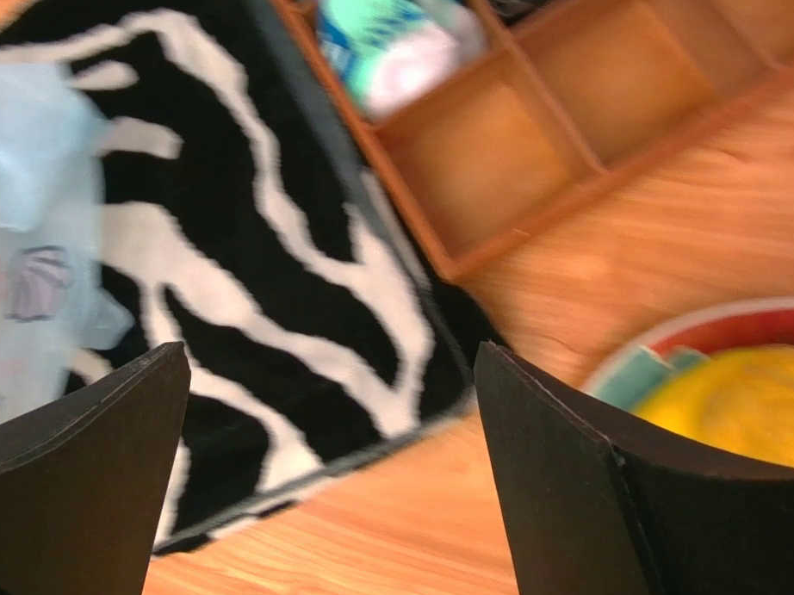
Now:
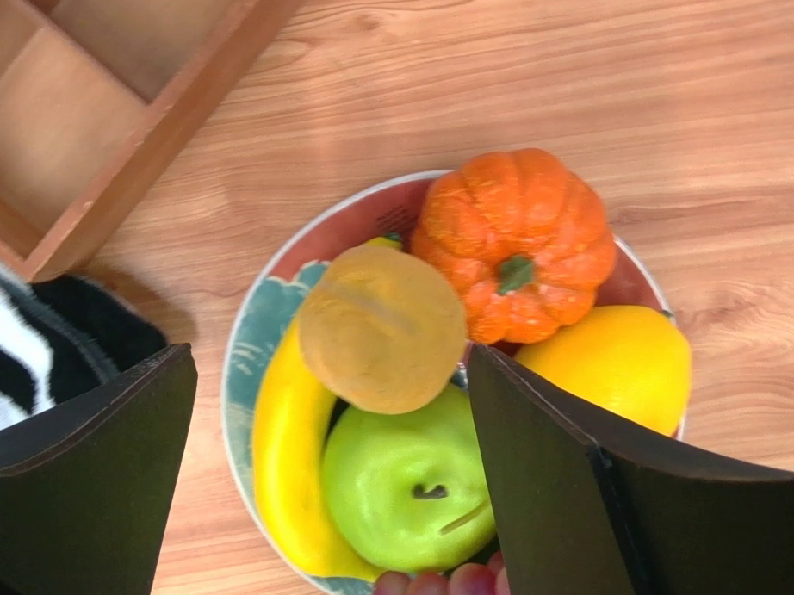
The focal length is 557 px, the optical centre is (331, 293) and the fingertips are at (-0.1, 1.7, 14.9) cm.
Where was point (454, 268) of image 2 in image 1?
out of view
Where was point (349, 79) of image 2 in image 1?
[770, 199]
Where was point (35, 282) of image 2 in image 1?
[445, 282]
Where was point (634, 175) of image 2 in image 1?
out of view
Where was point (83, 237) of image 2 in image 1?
[491, 259]
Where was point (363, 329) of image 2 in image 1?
out of view
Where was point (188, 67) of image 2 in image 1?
[655, 149]
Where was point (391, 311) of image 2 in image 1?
out of view
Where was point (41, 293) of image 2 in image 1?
[437, 292]
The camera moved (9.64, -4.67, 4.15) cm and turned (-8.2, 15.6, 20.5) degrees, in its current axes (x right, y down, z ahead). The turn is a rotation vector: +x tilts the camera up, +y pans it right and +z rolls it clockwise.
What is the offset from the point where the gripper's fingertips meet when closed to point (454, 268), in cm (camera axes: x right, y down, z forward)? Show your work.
In image 1: out of view, so can't triangulate
Depth: about 21.1 cm
Right of the camera = (x - centre x) * depth / focal length = (454 - 331) * 21.1 / 557 = 4.7 cm
Down from the camera = (y - centre y) * depth / focal length = (268 - 293) * 21.1 / 557 = -0.9 cm
Offset = (right, down, depth) - fingertips = (4.7, -0.9, 21.1) - (-0.1, 1.7, 14.9) = (4.8, -2.6, 6.2) cm
Between the fingers? no
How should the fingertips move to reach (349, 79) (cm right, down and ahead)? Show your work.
In image 1: (770, 199)
Lens distortion: small
With the camera's turn undone = (770, 199) rotated by (8.2, -15.6, -20.5) degrees = (516, 25)
Disparity in x = 516 - 349 = 167 px
Pixels from centre = 516 - 331 = 185 px
Depth = (focal length * move right - pixels from centre * move ahead) / disparity = (557 * 9.64 - 185 * 4.15) / 167 = (5369.48 - 767.75) / 167 = 4601.73 / 167 = 27.6 cm
Right of the camera = (x - centre x) * depth / focal length = (349 - 331) * 27.6 / 557 = 0.9 cm
Down from the camera = (y - centre y) * depth / focal length = (79 - 293) * 27.6 / 557 = -10.6 cm
Offset = (right, down, depth) - fingertips = (0.9, -10.6, 27.6) - (-0.1, 1.7, 14.9) = (1.0, -12.3, 12.7) cm
Between the fingers? no
